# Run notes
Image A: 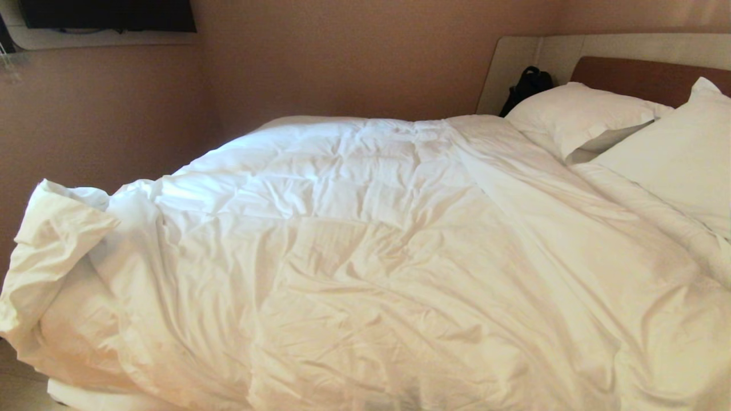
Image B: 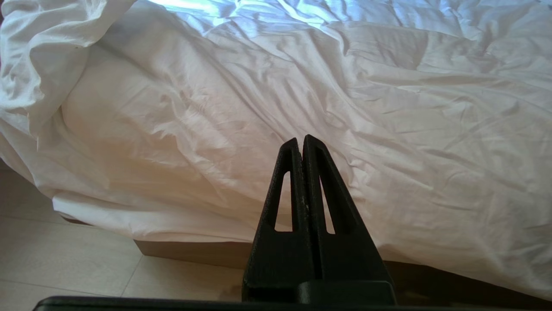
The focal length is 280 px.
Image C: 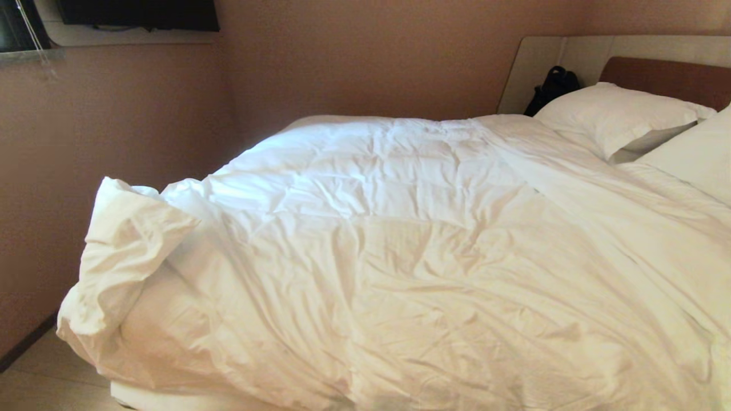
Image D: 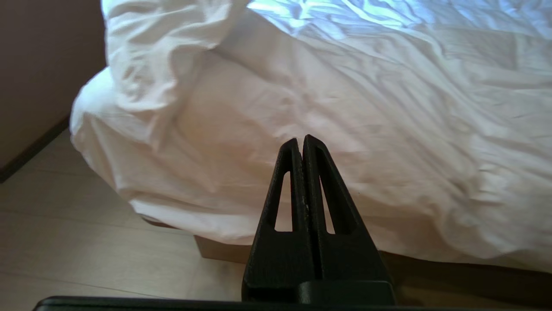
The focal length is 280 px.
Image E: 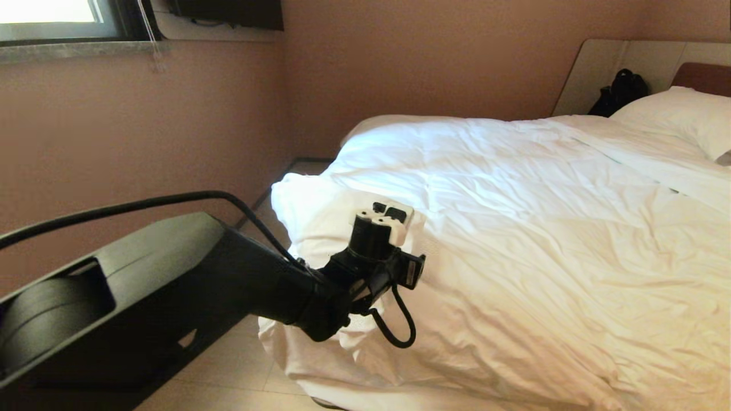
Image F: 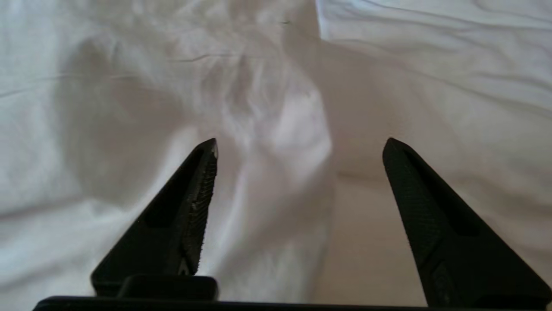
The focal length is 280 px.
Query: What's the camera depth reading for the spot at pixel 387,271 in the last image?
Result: It's roughly 19 cm from the lens.
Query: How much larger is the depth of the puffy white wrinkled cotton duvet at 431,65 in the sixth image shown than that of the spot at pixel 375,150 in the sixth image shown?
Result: Looks like 7 cm.
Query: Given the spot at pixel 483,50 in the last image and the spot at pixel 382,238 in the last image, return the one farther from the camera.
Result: The farther one is the spot at pixel 483,50 in the last image.
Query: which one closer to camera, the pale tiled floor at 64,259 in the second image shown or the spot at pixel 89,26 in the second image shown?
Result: The spot at pixel 89,26 in the second image shown, I think.
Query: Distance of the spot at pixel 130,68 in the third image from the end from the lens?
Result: Roughly 42 cm from the viewpoint.
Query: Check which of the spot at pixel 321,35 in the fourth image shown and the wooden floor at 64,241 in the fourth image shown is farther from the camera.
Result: Probably the wooden floor at 64,241 in the fourth image shown.
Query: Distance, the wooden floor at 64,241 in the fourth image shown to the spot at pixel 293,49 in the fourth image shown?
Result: ~96 cm
